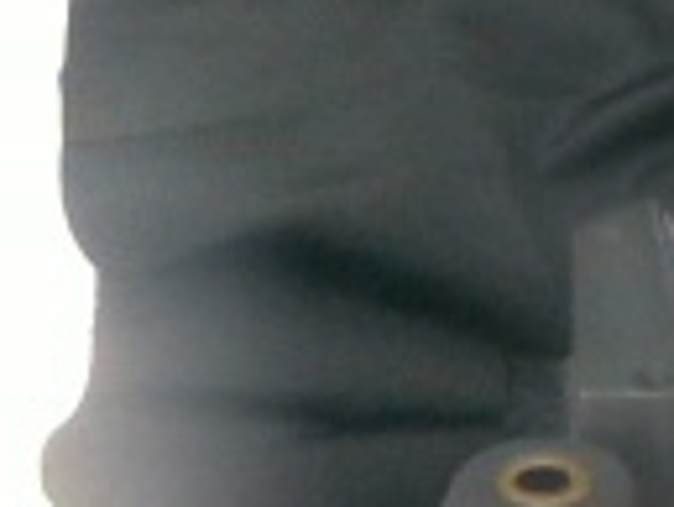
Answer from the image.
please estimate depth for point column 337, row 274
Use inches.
4.2 in
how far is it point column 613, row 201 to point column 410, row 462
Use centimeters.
3.1 cm
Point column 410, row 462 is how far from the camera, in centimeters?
9.5 cm
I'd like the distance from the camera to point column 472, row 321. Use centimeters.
10.0 cm
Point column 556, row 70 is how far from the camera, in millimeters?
117 mm
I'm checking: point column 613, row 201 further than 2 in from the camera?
yes
